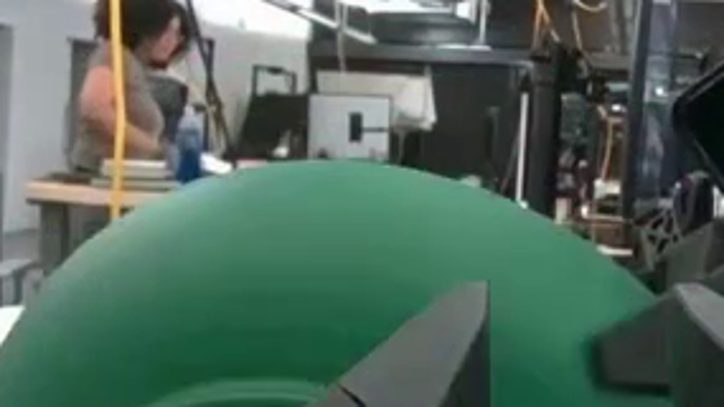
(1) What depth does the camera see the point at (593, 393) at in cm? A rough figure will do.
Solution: 19 cm
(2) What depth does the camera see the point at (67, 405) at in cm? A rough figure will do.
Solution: 20 cm
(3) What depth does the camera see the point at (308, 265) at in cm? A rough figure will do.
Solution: 19 cm
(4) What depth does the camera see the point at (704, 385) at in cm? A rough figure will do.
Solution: 9 cm
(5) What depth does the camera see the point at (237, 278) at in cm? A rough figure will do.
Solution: 19 cm
